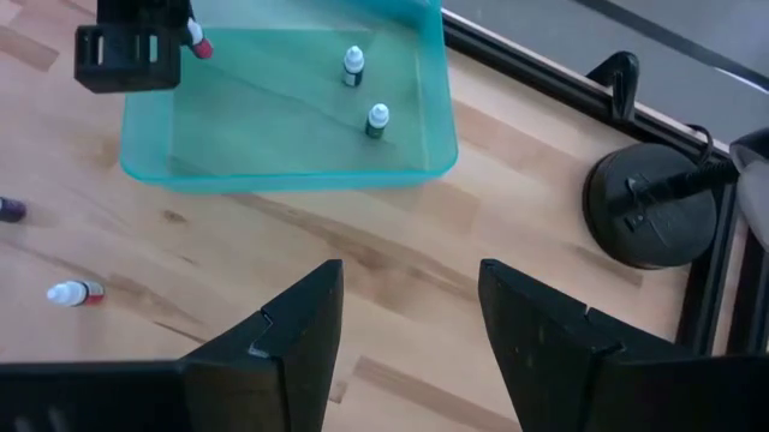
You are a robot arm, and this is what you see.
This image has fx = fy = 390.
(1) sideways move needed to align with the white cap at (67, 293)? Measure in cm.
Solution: Left: 23.8 cm
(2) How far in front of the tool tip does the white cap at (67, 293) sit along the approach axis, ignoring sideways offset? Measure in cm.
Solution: 14.5 cm
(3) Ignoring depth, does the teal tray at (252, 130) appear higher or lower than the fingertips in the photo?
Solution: Higher
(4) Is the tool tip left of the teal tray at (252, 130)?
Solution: No
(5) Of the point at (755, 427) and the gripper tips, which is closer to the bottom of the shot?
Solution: The point at (755, 427)
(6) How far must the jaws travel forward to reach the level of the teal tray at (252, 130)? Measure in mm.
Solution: 273 mm
